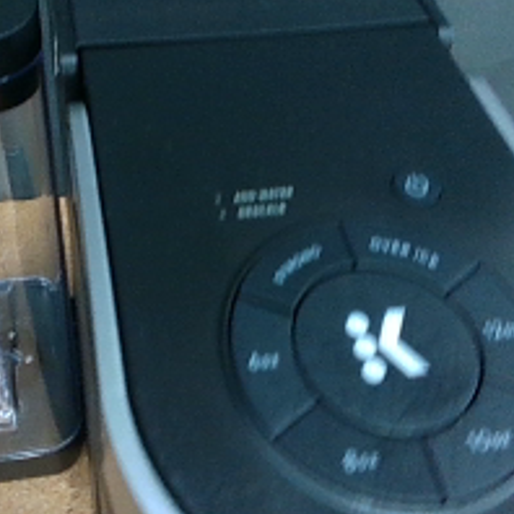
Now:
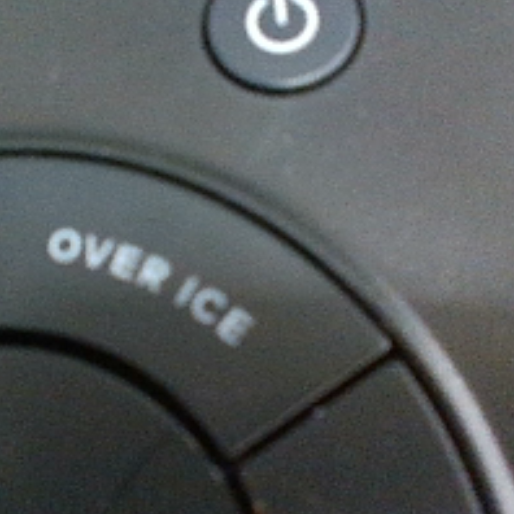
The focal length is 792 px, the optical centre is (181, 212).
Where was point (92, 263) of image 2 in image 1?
[384, 251]
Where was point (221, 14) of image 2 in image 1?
[398, 184]
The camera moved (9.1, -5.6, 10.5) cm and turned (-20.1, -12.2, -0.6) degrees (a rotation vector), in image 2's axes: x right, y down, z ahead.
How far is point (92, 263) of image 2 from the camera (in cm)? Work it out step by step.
Match in image 1: (384, 251)
Lens distortion: small
With the camera's turn undone = (384, 251) rotated by (20.1, 12.2, 0.6) degrees = (595, -41)
Parallax in x = 595 - 92 = 503 px
Pixels from centre = 595 - 181 = 414 px
Depth = (focal length * move right - pixels from centre * move ahead) / parallax = (792 * 9.1 - 414 * 10.5) / 503 = (7207.2 - 4347) / 503 = 2860.2 / 503 = 5.7 cm
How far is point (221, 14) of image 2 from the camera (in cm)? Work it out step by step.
Match in image 1: (398, 184)
Lens distortion: small
With the camera's turn undone = (398, 184) rotated by (20.1, 12.2, 0.6) degrees = (625, -124)
Parallax in x = 625 - 221 = 404 px
Pixels from centre = 625 - 181 = 444 px
Depth = (focal length * move right - pixels from centre * move ahead) / parallax = (792 * 9.1 - 444 * 10.5) / 404 = (7207.2 - 4662) / 404 = 2545.2 / 404 = 6.3 cm
